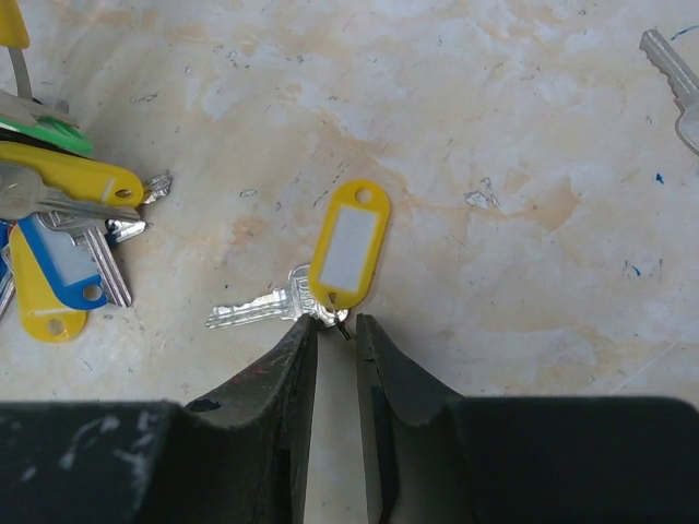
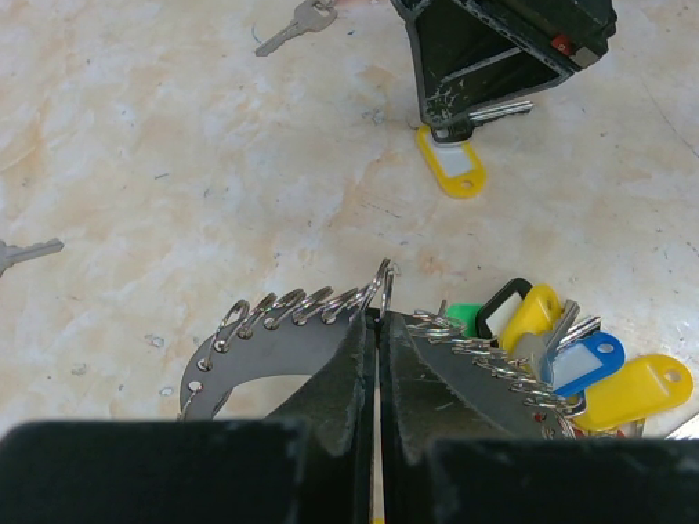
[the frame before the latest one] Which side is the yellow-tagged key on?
left
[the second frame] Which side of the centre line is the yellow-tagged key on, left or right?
right
